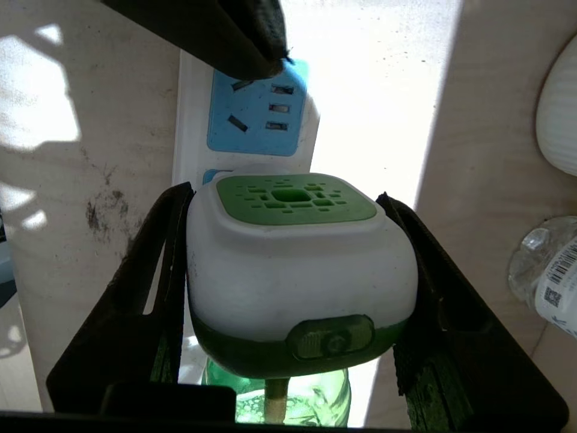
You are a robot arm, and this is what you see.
So how far away from us is pixel 27,281 in this picture?
Options: 29.7 cm | 52.1 cm | 16.9 cm
-> 16.9 cm
does the camera sit more than 11 cm from pixel 562,239
Options: No | Yes
-> Yes
Does pixel 91,304 lie beyond 10 cm of the camera?
Options: No | Yes
-> Yes
What's the depth of pixel 538,344 in this frame?
Options: 32.3 cm | 68.4 cm | 307.4 cm | 145.0 cm
-> 32.3 cm
Let me know the depth of pixel 323,91.
Options: 51.7 cm | 30.1 cm | 17.6 cm | 10.2 cm
-> 17.6 cm
Estimate the true distance between pixel 27,281 and pixel 450,138.
Options: 47.2 cm | 22.2 cm | 10.4 cm
-> 22.2 cm
What's the distance from my viewpoint to pixel 450,138?
Options: 21.2 cm | 6.5 cm | 14.3 cm | 9.6 cm
-> 21.2 cm
